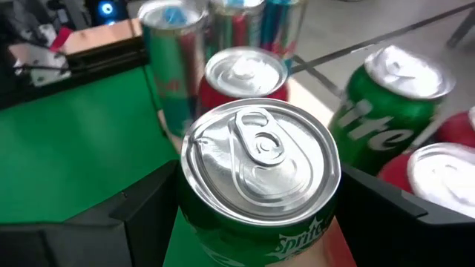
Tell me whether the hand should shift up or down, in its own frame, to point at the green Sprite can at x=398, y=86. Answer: Up
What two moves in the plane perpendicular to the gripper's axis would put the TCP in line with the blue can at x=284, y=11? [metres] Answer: Right 0.035 metres / up 0.082 metres
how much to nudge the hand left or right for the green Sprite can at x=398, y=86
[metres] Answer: Right 0.100 metres
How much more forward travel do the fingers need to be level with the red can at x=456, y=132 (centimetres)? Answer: About 4.6 centimetres
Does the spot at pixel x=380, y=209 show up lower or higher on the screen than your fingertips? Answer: Lower
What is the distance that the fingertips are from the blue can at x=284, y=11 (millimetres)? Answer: About 181 millimetres
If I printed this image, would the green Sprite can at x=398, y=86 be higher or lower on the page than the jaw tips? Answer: Higher
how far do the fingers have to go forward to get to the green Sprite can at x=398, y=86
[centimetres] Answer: About 6.8 centimetres
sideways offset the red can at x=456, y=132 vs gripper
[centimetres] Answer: Right 12.9 centimetres
